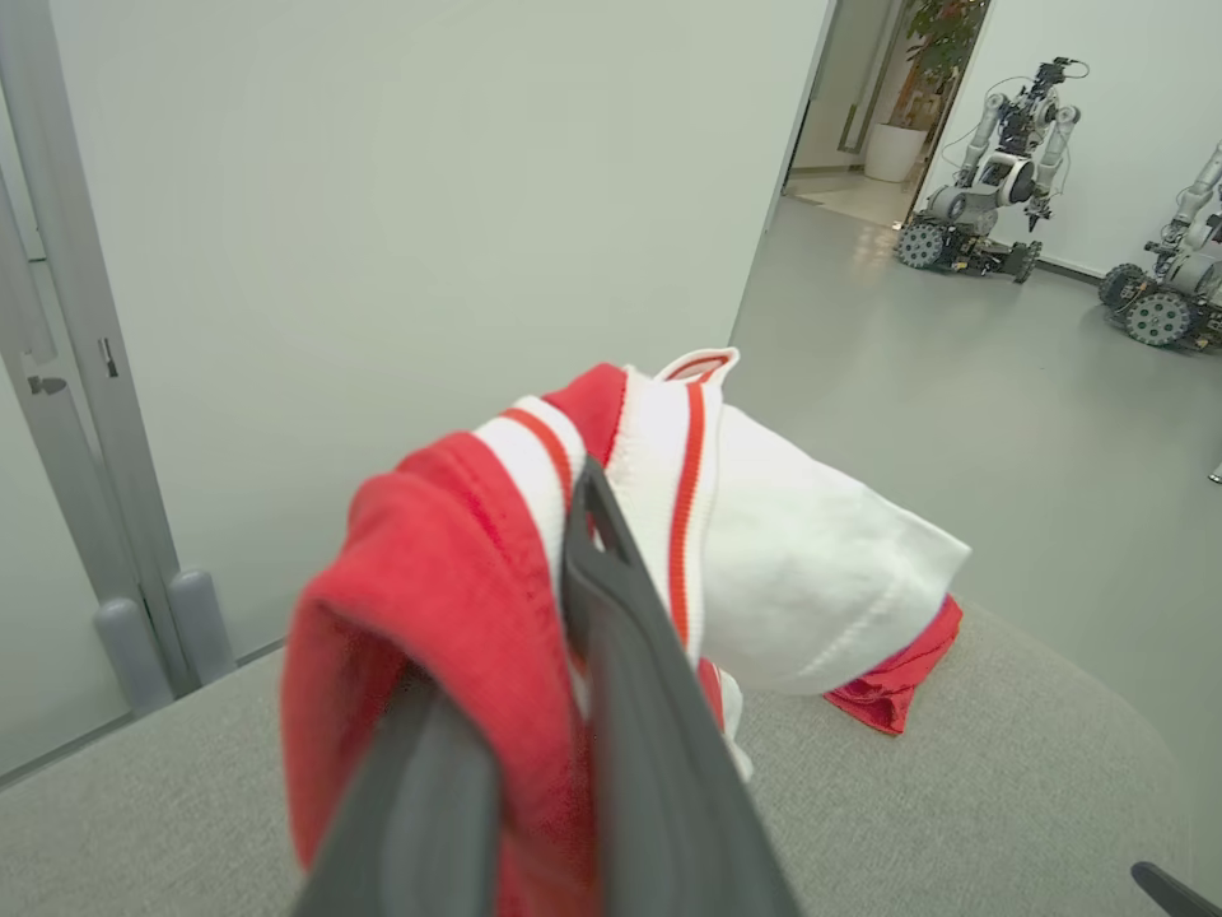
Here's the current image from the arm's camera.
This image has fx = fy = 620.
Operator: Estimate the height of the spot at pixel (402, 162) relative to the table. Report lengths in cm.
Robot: 23.0
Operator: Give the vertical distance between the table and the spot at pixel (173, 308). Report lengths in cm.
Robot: 12.1
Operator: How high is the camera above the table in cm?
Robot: 34.6
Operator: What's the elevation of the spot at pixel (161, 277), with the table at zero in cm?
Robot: 14.9
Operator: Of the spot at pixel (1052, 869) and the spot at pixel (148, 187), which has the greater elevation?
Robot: spot at pixel (148, 187)
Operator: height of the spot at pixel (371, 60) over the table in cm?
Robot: 31.0
